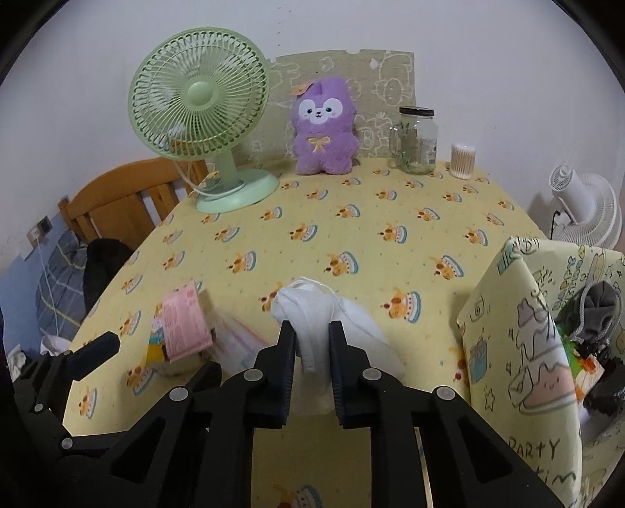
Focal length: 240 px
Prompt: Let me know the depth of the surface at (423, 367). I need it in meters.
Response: approximately 0.158 m

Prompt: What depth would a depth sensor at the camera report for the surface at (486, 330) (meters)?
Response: approximately 0.118 m

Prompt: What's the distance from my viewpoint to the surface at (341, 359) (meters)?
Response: approximately 0.089 m

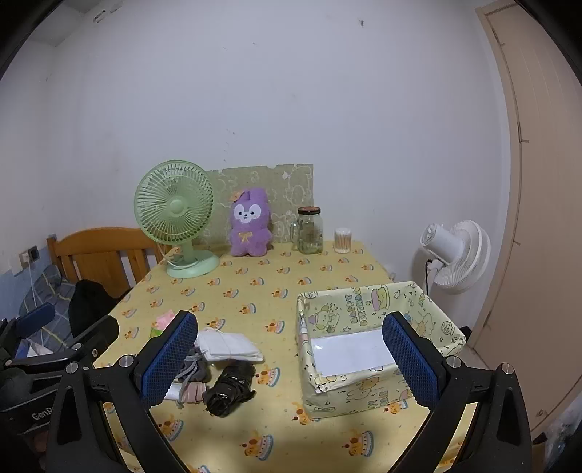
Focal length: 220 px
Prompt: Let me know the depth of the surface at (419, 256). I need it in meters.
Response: approximately 0.847 m

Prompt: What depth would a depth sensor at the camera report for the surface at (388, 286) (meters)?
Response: approximately 0.324 m

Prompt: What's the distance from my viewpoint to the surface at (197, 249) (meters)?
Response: approximately 0.765 m

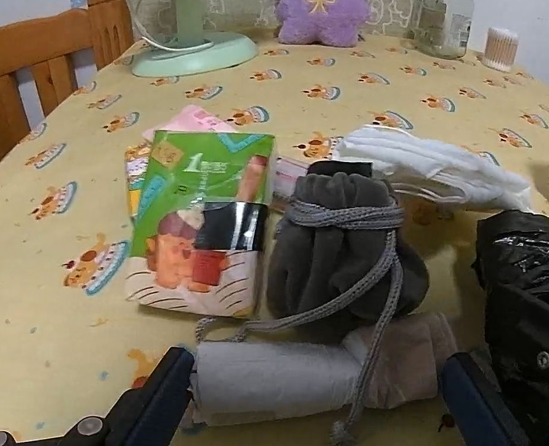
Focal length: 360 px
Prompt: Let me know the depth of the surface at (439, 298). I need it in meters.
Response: approximately 0.145 m

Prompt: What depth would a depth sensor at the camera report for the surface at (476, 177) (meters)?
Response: approximately 0.137 m

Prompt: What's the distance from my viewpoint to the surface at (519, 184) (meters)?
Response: approximately 0.141 m

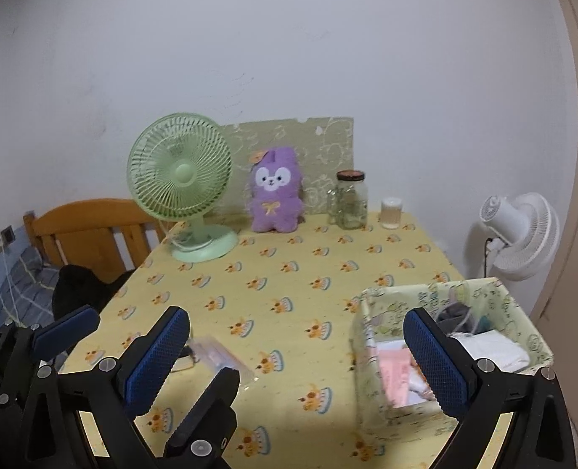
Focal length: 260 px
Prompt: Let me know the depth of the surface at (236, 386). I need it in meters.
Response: approximately 0.102 m

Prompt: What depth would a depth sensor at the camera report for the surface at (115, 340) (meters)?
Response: approximately 0.336 m

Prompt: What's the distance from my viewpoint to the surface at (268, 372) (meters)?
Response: approximately 0.294 m

